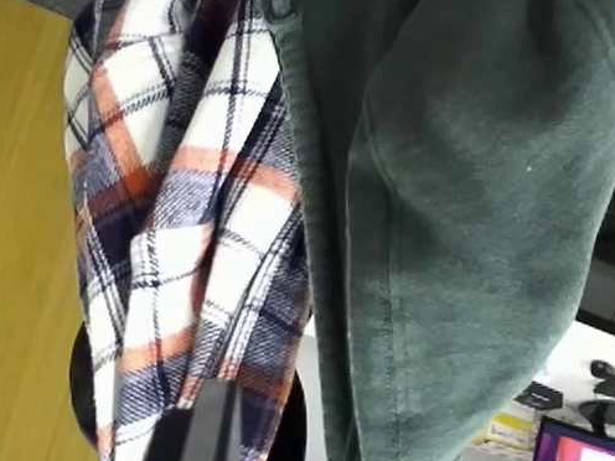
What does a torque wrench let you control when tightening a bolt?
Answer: The amount of torque applied
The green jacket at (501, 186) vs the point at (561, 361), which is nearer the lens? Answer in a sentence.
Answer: The green jacket at (501, 186) is nearer the lens.
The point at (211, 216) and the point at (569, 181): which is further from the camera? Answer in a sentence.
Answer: The point at (211, 216) is the farther one.
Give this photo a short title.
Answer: Plaid and green clothing
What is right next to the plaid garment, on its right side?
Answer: A dark green garment is right next to the plaid one.
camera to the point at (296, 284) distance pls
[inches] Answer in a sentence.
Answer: It's roughly 17.2 inches from the lens.
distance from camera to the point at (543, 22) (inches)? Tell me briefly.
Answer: 12.4 inches from the camera.
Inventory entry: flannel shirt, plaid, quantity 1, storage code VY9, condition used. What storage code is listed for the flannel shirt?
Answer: The storage code listed is VY9.
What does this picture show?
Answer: A plaid fabric garment in white, navy and orange is beside a dark green garment, with some small items on a white surface in the lower right.
